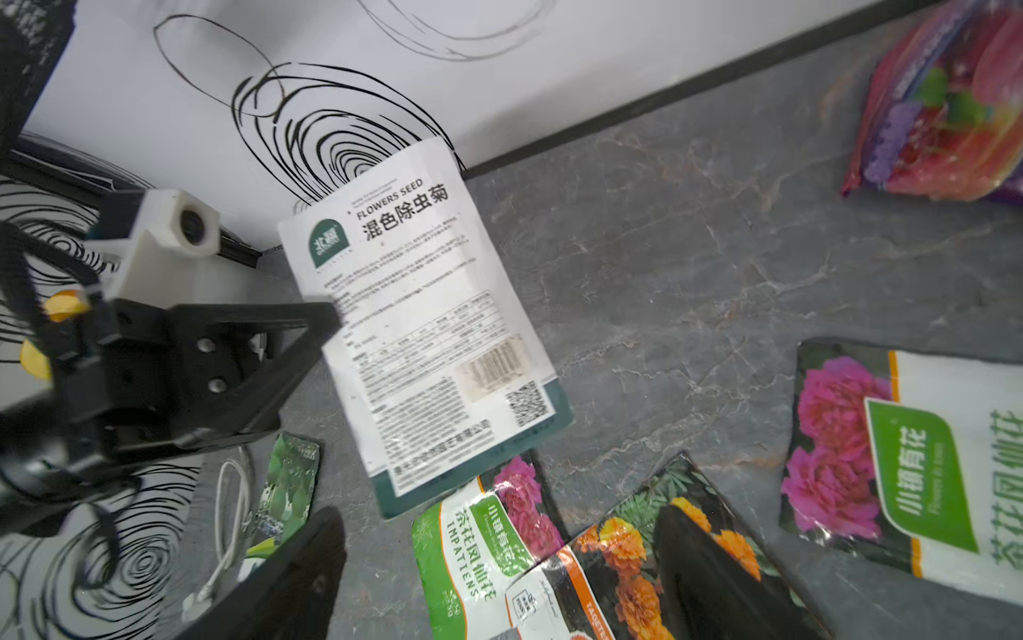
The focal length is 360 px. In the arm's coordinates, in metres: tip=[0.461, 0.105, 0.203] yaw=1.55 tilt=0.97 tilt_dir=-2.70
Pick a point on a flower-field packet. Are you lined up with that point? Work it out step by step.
Flower-field packet: pixel (903, 470)
Going straight down, the gripper lands at: (653, 491)
Error right in the image ~ 0.125 m
Error up in the image ~ 0.015 m
Image right, in the arm's axes = (cos(yaw), sin(yaw)) = (cos(1.55), sin(1.55)) = (0.021, 1.000)
Image up, in the arm's axes = (-sin(yaw), cos(yaw)) = (-1.000, 0.021)
Move = error right * image right + error up * image up = 0.125 * (0.021, 1.000) + 0.015 * (-1.000, 0.021) = (-0.012, 0.125) m
Goal = tip + move = (0.461, 0.105) + (-0.012, 0.125) = (0.449, 0.230) m
Distance to move = sqrt((-0.012)**2 + 0.125**2) = 0.126 m
Lined up (within 0.02 m)? 0.126 >= 0.02, so no
